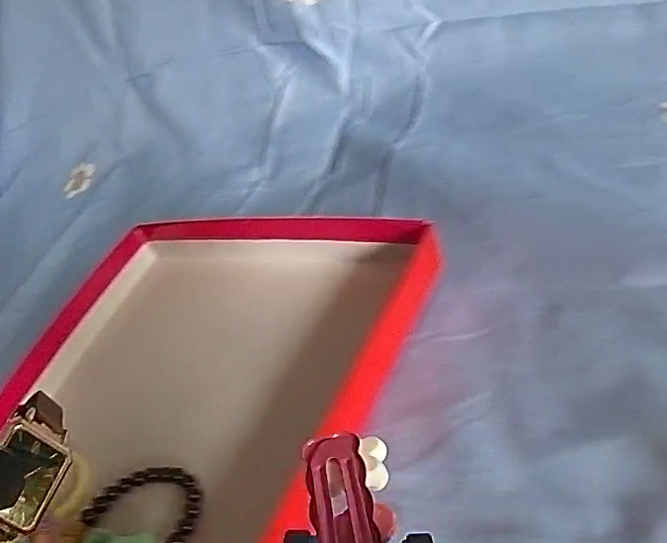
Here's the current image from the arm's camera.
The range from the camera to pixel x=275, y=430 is 256 mm.
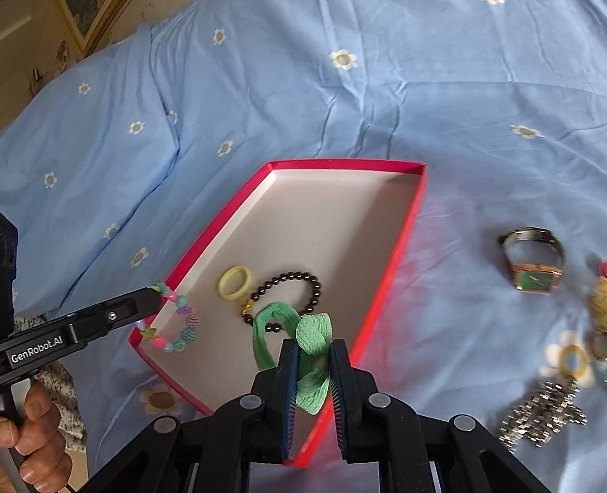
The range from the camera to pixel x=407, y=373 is 153 mm.
